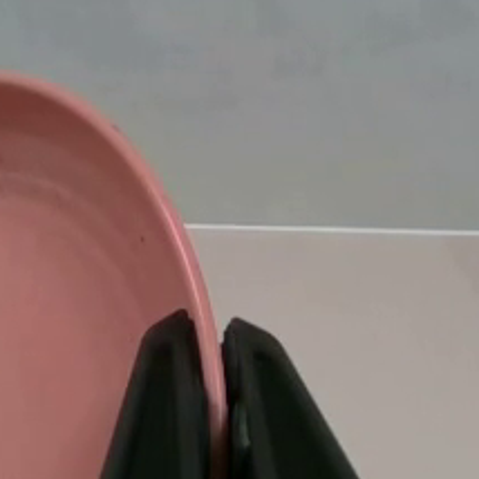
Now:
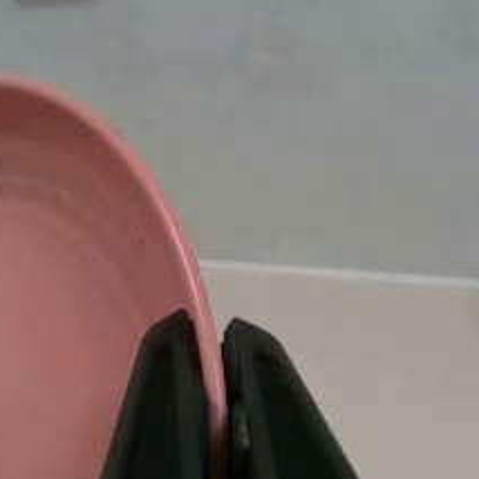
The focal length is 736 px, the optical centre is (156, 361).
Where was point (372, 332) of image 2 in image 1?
[365, 287]
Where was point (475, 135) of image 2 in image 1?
[457, 98]
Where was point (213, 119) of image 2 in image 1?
[209, 93]
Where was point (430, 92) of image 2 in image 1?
[414, 58]
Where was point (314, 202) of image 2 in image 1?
[307, 170]
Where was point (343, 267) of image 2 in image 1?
[336, 232]
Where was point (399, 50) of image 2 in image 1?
[383, 18]
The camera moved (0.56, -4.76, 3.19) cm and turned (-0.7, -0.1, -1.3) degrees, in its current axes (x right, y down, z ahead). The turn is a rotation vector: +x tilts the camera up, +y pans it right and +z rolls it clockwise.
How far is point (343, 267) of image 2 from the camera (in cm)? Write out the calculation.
Same point in image 1: (336, 232)
Lens distortion: small
Corrected for the turn = (336, 232) rotated by (0.7, 0.1, 1.3) degrees = (341, 227)
Parallax in y = 227 - 267 = -40 px
Pixels from centre = 227 - 361 = -134 px
Depth = (focal length * move down - pixels from centre * move ahead) / parallax = (736 * (-4.76) - (-134) * 3.19) / (-40) = (-3503.36 - (-427.46)) / (-40) = -3075.9 / (-40) = 76.9 cm
